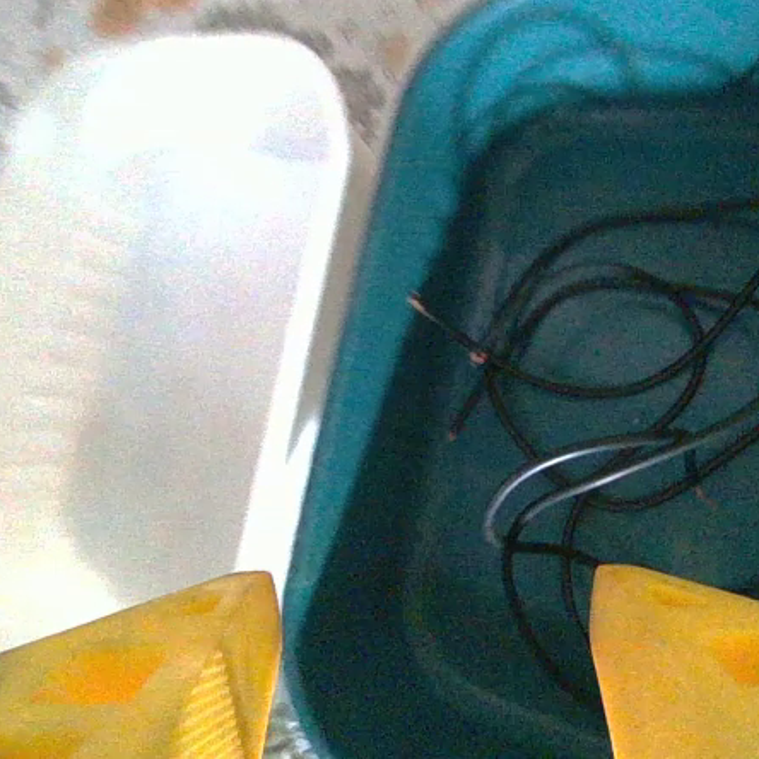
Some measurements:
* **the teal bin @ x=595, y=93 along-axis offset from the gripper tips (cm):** 18.2
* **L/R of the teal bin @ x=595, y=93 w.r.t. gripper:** right
